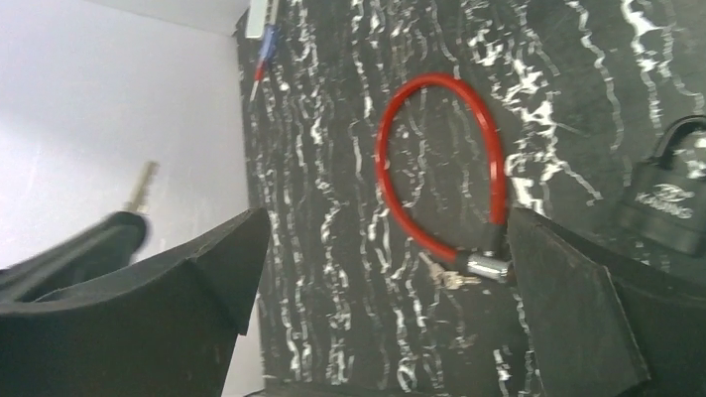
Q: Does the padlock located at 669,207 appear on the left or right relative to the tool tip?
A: right
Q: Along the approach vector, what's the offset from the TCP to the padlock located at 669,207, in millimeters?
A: 72
